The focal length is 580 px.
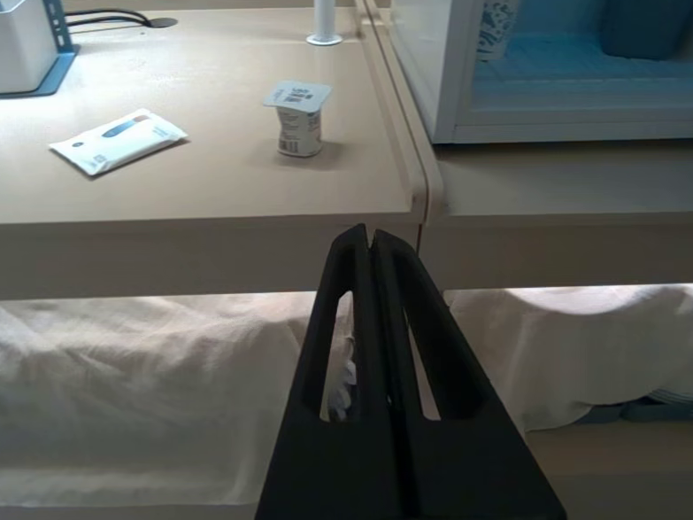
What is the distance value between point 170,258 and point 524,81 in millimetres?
433

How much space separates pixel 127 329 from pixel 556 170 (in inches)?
24.59

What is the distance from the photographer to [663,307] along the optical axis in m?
0.843

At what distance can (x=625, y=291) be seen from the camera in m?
0.838

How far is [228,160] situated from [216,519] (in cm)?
59.3

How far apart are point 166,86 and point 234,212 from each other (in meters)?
0.335

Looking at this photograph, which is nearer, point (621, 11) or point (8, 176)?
point (8, 176)

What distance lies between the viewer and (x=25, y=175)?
587 mm

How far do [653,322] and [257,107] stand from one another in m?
0.633

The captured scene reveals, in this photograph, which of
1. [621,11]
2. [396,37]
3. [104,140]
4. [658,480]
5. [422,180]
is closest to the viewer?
[422,180]

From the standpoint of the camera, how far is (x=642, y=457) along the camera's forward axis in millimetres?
929

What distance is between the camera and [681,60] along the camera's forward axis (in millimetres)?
711

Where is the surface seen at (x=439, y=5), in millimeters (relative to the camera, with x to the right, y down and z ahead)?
(91, -251, 579)

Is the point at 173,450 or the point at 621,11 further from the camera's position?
the point at 173,450

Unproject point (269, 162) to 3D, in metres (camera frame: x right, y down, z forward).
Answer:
(-0.083, -0.104, 0.616)

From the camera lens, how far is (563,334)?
835 millimetres

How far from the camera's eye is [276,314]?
32.31 inches

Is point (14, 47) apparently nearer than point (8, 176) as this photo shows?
No

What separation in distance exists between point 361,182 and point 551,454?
59.5 centimetres

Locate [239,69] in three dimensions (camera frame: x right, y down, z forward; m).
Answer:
(-0.155, -0.274, 0.828)

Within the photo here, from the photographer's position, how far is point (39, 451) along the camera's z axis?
859 millimetres

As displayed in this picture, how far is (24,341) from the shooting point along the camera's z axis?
830 millimetres

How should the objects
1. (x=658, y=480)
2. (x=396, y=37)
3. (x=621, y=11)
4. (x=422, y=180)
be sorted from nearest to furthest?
(x=422, y=180)
(x=621, y=11)
(x=396, y=37)
(x=658, y=480)
